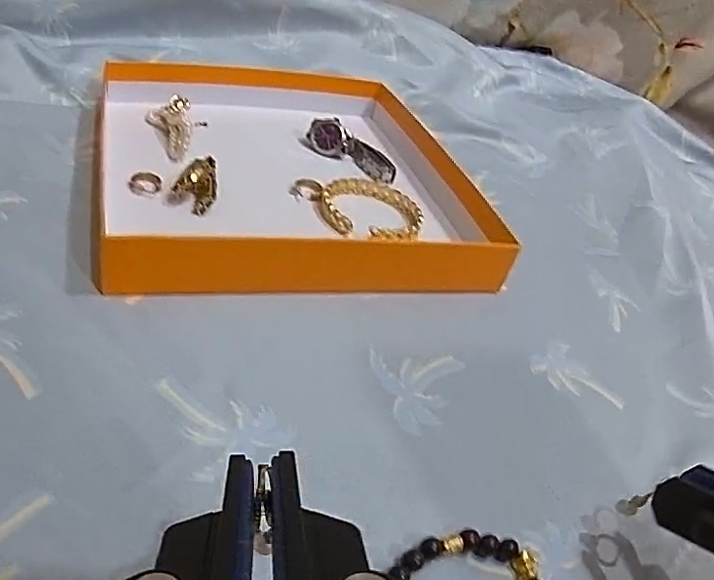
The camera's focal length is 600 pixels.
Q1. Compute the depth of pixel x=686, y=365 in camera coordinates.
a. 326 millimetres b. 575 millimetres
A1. a.

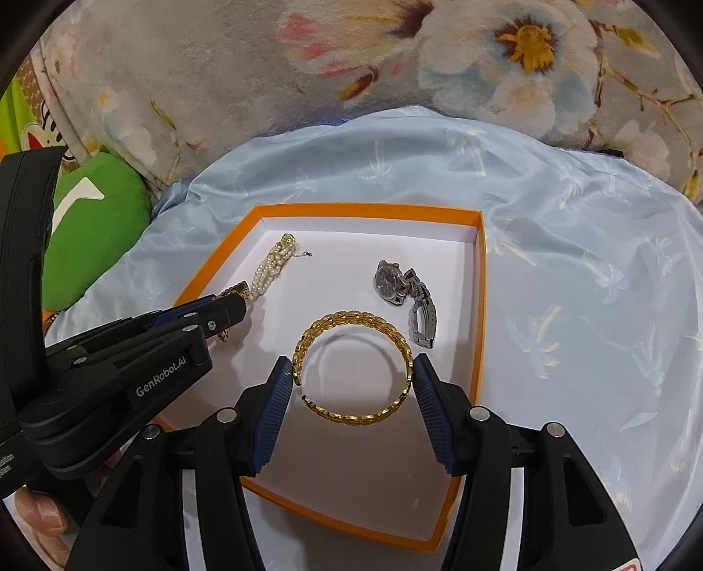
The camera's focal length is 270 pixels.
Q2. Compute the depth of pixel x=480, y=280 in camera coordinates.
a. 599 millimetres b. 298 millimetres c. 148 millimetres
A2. c.

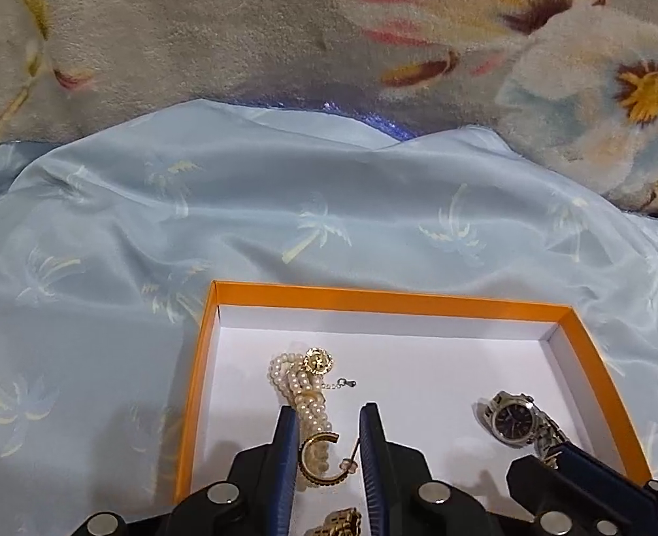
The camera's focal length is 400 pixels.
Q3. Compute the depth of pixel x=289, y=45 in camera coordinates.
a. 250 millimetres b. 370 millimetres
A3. a.

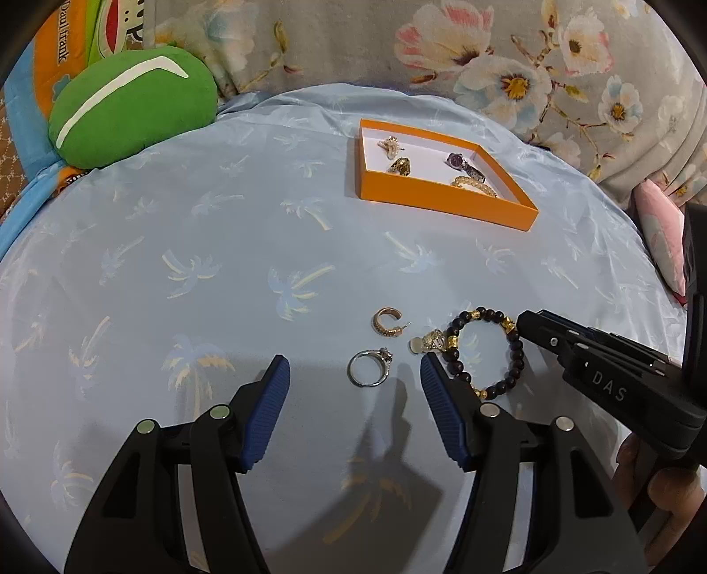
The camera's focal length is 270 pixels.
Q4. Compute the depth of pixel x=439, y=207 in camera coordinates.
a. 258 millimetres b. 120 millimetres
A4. a.

